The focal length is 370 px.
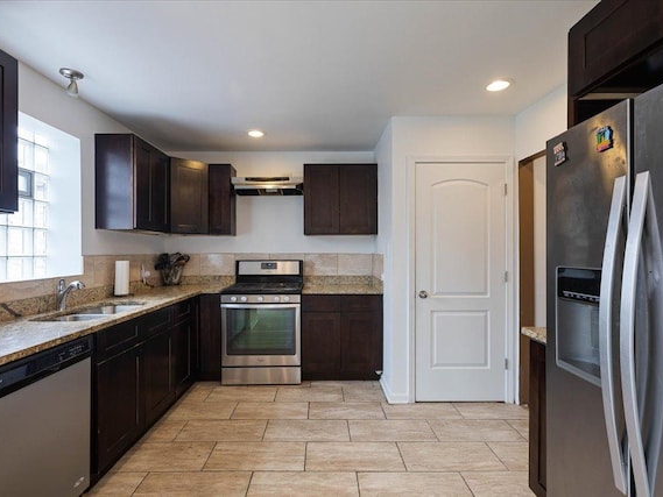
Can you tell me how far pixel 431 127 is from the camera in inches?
130

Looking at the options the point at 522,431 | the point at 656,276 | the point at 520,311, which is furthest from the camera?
the point at 520,311

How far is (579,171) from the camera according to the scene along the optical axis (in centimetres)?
136

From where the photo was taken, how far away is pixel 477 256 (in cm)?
331

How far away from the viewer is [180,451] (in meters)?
2.48

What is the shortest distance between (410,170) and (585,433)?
2.37 meters

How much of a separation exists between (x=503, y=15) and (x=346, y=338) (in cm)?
293

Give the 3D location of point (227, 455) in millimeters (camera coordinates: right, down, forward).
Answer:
(-685, 1365, 2435)

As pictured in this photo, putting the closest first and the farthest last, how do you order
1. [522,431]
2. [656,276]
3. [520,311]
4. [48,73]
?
[656,276], [48,73], [522,431], [520,311]

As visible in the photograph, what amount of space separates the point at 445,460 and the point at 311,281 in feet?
8.01

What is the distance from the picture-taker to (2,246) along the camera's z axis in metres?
2.31

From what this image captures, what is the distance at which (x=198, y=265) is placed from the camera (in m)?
4.40

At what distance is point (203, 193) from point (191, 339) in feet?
5.05

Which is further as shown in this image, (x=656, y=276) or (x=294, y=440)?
(x=294, y=440)

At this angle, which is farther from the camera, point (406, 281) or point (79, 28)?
point (406, 281)

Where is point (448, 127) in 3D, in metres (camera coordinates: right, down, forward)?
(1.02, -1.07, 3.31)

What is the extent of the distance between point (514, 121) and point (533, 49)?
1.22 metres

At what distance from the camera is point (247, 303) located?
3.73 m

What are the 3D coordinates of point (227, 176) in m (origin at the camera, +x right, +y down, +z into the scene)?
(-1.16, -0.80, 4.11)

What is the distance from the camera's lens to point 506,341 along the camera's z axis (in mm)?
3325

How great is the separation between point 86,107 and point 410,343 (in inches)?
130

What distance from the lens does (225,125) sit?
3.43 m

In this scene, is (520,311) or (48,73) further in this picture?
(520,311)
